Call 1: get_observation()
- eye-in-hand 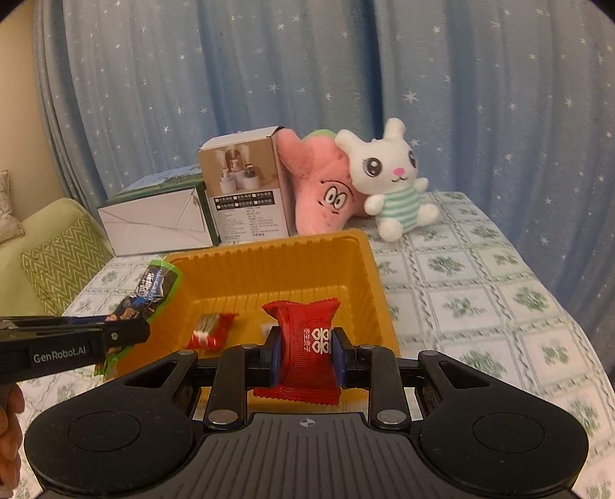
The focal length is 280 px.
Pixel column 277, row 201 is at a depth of 18.6 inches.
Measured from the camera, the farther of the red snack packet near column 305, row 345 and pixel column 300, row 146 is pixel column 300, row 146.
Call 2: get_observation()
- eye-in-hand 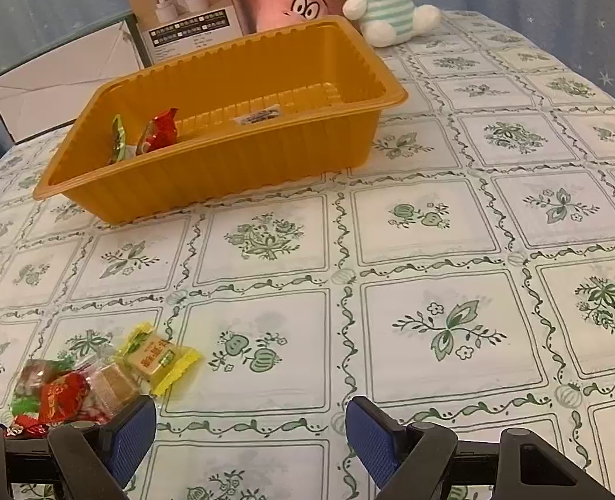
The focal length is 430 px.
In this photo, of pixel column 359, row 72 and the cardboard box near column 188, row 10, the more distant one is the cardboard box near column 188, row 10.
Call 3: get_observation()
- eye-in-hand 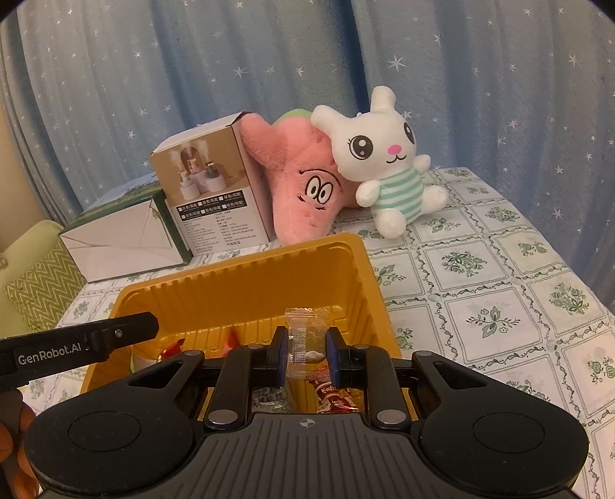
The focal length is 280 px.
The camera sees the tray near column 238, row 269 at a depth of 10.5 inches.
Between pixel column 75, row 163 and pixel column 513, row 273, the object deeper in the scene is pixel column 75, row 163.
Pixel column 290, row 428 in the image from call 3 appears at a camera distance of 2.1 inches.
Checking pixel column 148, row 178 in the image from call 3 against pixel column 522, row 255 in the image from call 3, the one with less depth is pixel column 522, row 255 in the image from call 3.
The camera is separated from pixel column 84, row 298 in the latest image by 17.0 inches.
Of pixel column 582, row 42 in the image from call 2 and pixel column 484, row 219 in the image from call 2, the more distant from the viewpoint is pixel column 582, row 42 in the image from call 2.
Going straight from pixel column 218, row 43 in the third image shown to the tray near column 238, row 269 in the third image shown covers 21.8 inches.
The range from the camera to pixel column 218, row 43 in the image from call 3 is 18.6 inches.
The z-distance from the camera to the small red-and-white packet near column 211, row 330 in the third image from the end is 11.7 inches.
